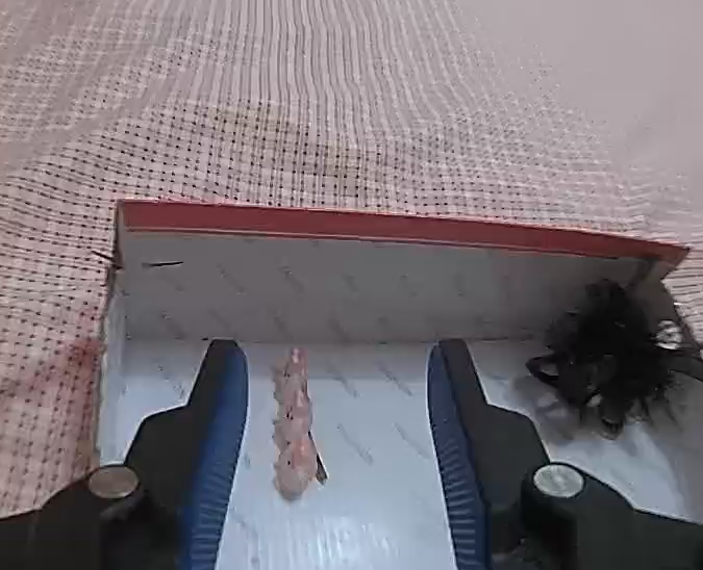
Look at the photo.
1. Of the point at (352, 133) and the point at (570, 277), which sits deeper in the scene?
the point at (352, 133)
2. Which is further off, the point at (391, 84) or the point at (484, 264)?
the point at (391, 84)
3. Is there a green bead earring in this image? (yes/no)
no
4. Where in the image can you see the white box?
(342, 540)
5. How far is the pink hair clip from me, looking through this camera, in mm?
269 mm
